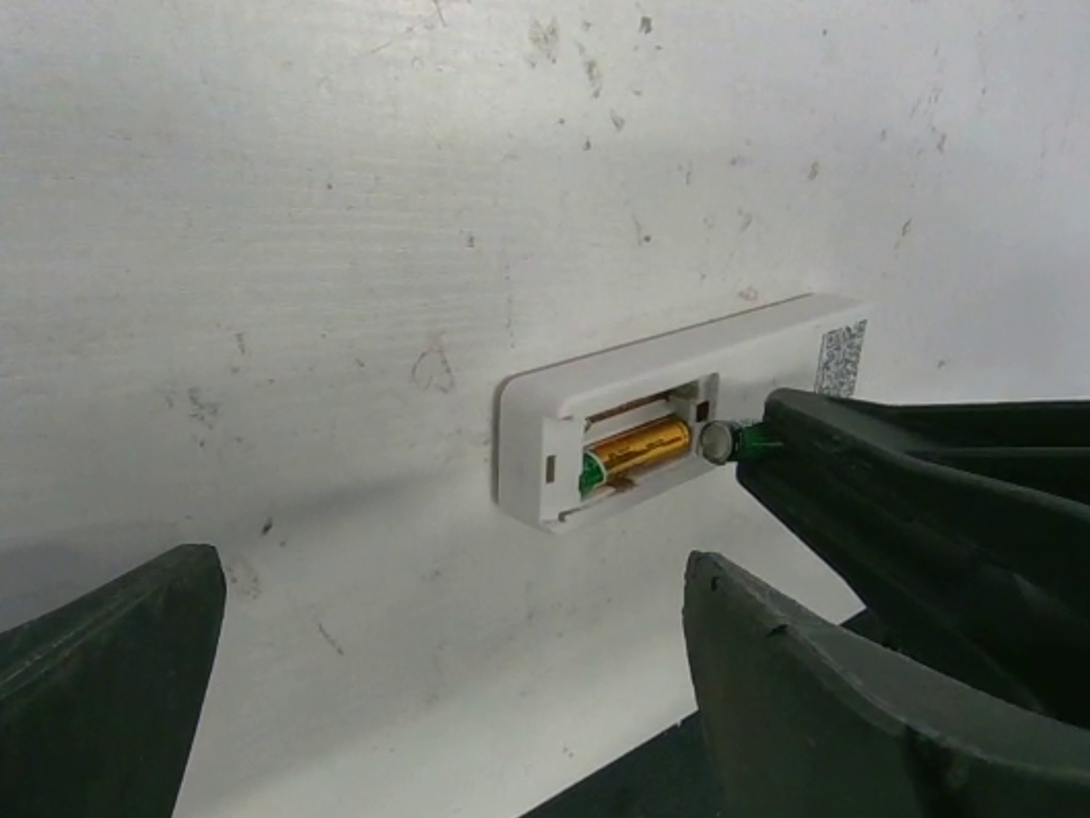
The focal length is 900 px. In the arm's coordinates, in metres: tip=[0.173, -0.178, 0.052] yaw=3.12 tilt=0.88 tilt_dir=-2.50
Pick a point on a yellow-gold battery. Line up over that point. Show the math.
Yellow-gold battery: at (658, 441)
Spot straight below the gripper: (303, 483)
Gap right in the image ≈ 0.090 m
Gap up in the image ≈ -0.009 m (as if seen from straight overhead; perspective puts the point's pixel above the landing spot)
Image right, in the arm's axes = (cos(yaw), sin(yaw)) = (cos(3.12), sin(3.12)) = (-1.000, 0.022)
Image up, in the arm's axes = (-sin(yaw), cos(yaw)) = (-0.022, -1.000)
Move = gap right · image right + gap up · image up = 0.090 · (-1.000, 0.022) + (-0.009) · (-0.022, -1.000) = (-0.090, 0.011) m
Goal = tip + move = (0.173, -0.178) + (-0.090, 0.011) = (0.083, -0.167) m
Length of the move = √((-0.090)² + 0.011²) = 0.091 m
Lined up before moving (within 0.02 m)? 0.091 ≥ 0.02, so no
